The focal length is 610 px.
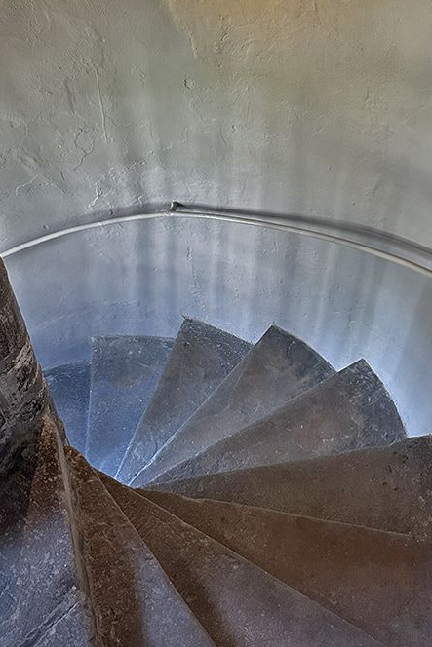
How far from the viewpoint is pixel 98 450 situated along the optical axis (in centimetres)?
401

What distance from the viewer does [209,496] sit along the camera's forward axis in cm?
275

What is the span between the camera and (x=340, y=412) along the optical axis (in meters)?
3.23

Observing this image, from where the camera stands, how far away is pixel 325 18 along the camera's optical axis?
2.27 meters

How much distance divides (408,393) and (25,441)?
2.06 meters

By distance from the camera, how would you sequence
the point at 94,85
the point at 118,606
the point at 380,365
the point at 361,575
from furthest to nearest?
the point at 380,365 > the point at 94,85 > the point at 361,575 > the point at 118,606

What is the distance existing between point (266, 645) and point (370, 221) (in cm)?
191

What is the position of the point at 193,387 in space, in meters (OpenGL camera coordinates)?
(-0.14, -0.39, -3.86)

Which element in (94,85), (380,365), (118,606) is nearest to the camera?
(118,606)

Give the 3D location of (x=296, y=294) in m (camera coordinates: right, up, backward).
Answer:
(0.49, 0.18, -3.68)

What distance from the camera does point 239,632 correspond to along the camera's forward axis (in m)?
1.93

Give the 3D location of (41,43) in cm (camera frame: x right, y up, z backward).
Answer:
(-73, 118, -251)

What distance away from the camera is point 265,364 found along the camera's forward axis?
3.62 metres

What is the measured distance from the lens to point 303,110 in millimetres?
2673

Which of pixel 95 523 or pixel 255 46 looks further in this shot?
pixel 255 46

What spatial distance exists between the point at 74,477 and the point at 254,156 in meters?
1.71

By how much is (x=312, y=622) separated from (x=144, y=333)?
252 cm

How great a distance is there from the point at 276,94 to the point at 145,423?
2116 millimetres

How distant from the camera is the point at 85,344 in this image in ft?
13.8

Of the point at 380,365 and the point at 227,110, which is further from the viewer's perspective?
the point at 380,365

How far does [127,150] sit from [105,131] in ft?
0.50

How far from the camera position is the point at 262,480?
9.04 feet
